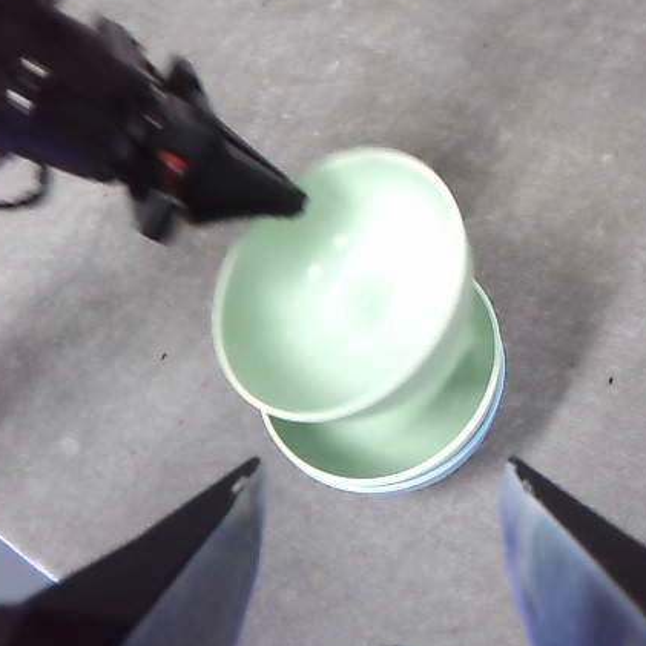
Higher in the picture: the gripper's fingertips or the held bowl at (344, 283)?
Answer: The held bowl at (344, 283)
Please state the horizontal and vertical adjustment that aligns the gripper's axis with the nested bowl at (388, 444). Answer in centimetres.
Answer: 0.3 right; 11.8 down
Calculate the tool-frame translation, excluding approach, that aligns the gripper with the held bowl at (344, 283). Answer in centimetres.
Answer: 2.1 left; 3.2 down
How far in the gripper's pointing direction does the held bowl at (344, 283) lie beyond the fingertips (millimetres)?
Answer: 240
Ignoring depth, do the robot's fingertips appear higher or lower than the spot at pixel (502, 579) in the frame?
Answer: Higher
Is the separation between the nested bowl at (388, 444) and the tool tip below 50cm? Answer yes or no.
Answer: Yes
